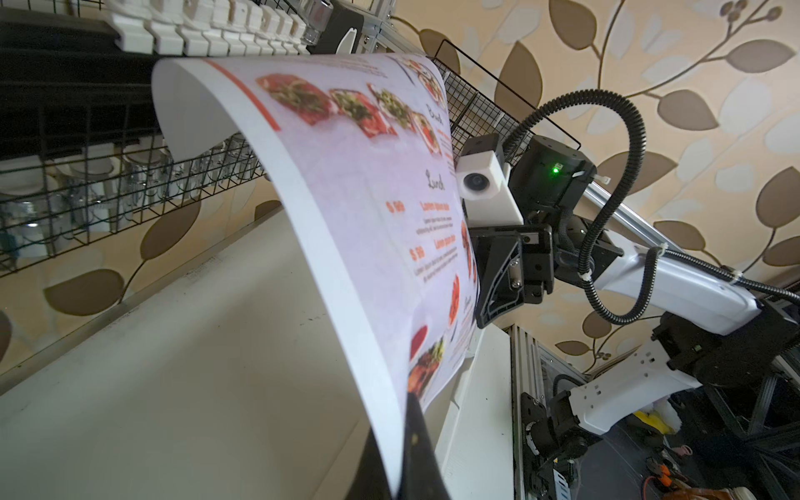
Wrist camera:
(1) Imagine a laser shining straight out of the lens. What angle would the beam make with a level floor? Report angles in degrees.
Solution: about 35°
